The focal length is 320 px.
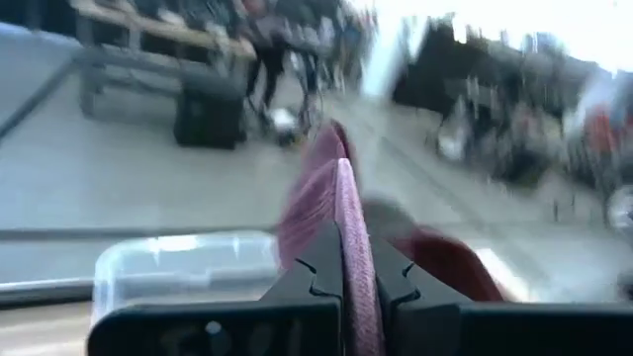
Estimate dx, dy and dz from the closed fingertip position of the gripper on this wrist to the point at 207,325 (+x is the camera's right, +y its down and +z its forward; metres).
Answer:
(-0.023, -0.003, -0.074)

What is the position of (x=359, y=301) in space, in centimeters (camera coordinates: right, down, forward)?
(0.9, 2.6, 7.0)

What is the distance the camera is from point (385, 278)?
0.069m

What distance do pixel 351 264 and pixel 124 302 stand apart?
431 mm

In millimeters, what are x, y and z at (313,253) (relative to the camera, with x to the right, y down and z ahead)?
(-2, 18, 81)

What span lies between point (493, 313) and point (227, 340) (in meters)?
0.031

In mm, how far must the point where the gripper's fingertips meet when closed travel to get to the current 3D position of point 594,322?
76

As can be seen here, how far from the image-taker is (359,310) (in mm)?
69

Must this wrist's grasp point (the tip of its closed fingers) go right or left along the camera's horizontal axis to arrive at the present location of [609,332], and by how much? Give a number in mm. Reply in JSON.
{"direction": "right", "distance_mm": 24}

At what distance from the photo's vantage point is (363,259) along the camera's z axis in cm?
7.9

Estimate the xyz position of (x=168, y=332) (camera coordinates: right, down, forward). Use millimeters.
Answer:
(-17, 17, 36)

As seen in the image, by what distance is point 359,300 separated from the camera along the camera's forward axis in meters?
0.070

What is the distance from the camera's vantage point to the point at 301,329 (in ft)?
0.119

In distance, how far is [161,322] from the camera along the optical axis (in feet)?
0.117

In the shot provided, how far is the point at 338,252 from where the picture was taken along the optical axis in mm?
82

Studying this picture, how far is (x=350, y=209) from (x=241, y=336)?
72 millimetres

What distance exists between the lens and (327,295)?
0.201 feet

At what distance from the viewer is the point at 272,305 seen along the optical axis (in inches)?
1.45

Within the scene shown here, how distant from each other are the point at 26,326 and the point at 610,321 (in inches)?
20.98

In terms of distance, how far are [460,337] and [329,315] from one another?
0.017 m
